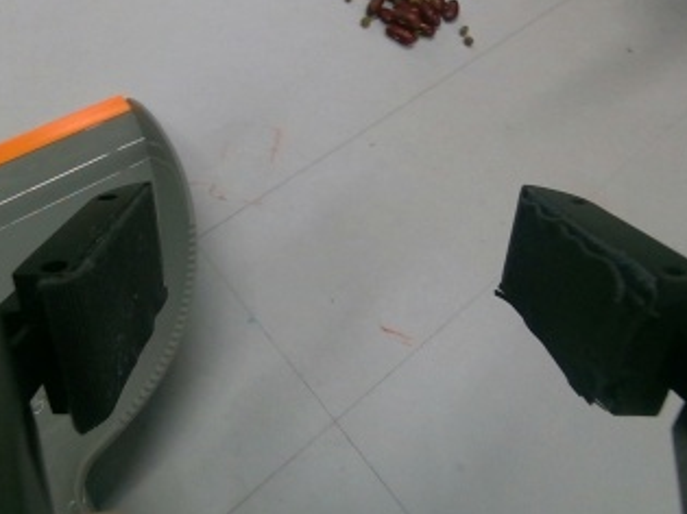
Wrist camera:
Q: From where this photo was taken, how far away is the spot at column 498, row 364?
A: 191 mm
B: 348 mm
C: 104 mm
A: A
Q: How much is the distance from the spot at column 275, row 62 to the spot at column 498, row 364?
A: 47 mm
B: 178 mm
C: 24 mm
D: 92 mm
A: B
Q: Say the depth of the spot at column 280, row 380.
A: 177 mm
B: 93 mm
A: A
